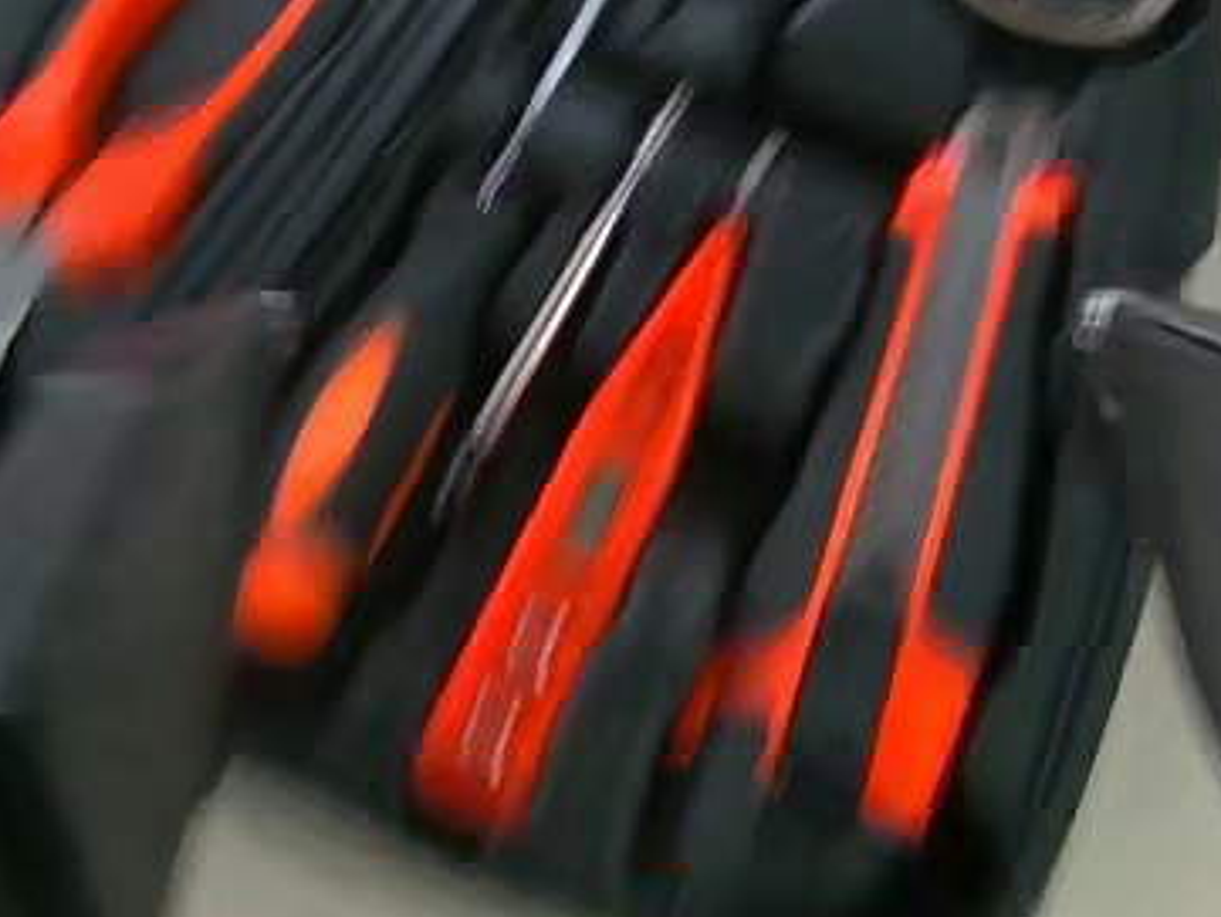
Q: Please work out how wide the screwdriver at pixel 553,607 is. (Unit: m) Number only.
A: 0.017
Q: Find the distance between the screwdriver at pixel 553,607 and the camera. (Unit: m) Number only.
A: 0.195
